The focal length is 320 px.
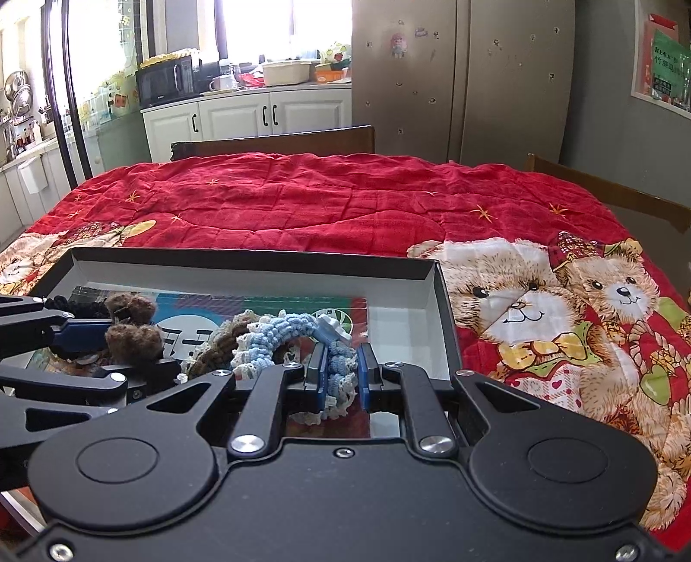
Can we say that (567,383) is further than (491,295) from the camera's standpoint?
No

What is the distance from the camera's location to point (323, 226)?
1.002 ft

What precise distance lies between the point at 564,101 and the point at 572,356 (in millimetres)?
1317

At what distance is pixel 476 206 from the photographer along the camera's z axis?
330 millimetres

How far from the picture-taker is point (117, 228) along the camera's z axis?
12.86 inches

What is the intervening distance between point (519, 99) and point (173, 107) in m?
1.80

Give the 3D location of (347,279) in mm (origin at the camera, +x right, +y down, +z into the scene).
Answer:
(2, 4, 208)

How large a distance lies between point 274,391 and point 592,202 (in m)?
0.50

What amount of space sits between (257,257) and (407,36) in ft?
3.81

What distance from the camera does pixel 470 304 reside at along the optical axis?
217 mm

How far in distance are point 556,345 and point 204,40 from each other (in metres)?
2.38

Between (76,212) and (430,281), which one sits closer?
(430,281)

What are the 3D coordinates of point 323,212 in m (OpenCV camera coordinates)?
(-0.021, -0.061, 0.326)

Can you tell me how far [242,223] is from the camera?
12.53 inches

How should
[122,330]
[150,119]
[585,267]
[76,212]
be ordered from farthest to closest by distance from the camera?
[150,119]
[76,212]
[585,267]
[122,330]

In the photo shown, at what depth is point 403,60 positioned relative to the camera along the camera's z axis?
1.00 metres

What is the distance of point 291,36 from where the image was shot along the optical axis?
1618 millimetres

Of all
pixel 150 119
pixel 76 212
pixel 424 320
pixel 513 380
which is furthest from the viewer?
pixel 150 119

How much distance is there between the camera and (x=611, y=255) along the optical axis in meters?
0.26

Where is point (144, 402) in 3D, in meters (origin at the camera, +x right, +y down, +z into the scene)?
(-0.049, 0.032, 0.063)

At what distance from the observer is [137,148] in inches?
68.15

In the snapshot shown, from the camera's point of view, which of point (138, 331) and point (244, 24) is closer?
point (138, 331)

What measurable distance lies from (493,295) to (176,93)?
198.8cm
